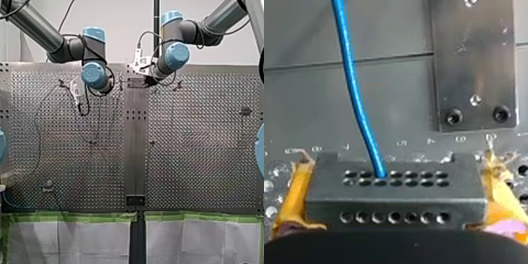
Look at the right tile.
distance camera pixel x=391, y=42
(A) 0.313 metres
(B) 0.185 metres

(A) 0.313 metres

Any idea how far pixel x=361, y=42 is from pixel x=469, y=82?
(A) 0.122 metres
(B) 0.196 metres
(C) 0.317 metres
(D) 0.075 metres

(D) 0.075 metres

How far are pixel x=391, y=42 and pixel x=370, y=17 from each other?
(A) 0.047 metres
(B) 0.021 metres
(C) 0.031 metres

(B) 0.021 metres

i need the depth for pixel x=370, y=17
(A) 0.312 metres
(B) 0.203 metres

(A) 0.312 metres

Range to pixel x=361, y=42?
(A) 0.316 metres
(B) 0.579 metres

(A) 0.316 metres

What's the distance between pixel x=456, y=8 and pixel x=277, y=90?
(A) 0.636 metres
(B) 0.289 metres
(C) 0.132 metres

(C) 0.132 metres

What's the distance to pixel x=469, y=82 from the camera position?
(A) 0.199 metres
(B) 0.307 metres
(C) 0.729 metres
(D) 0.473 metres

(B) 0.307 metres

